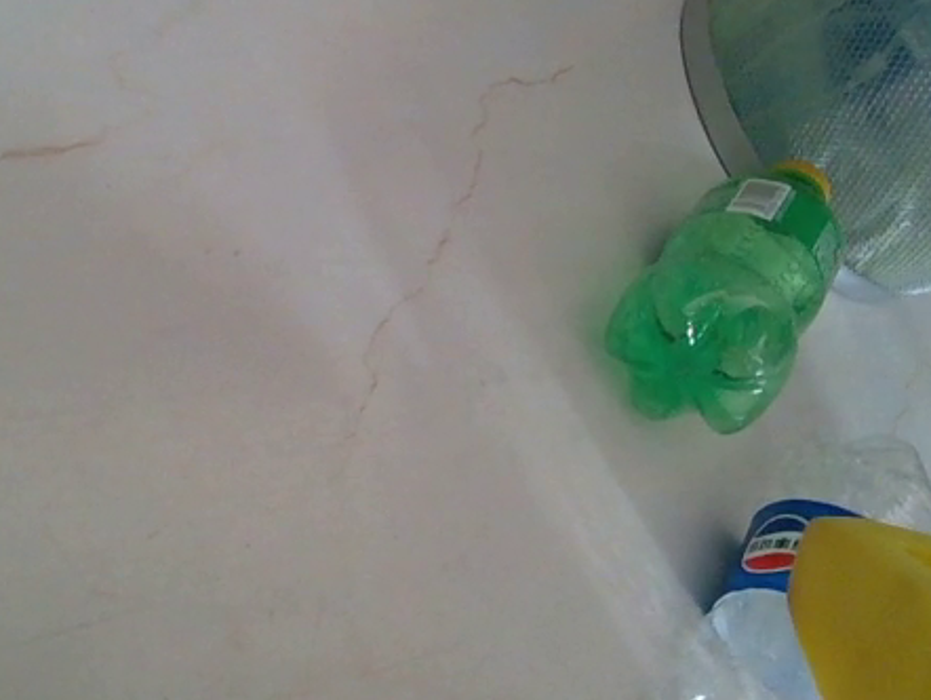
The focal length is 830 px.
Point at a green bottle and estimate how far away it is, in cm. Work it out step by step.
Location: (704, 329)
Edge pixels: (659, 255), (804, 327)
Apparent span = √((804 − 659)² + (327 − 255)²) = 162 px
True span ≈ 5.4 cm
Depth = focal length × true span / apparent span = 830 × 5.4 / 162 = 27.7 cm
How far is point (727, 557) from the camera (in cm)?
30.8
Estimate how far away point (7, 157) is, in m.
0.215
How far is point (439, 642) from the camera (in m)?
0.231
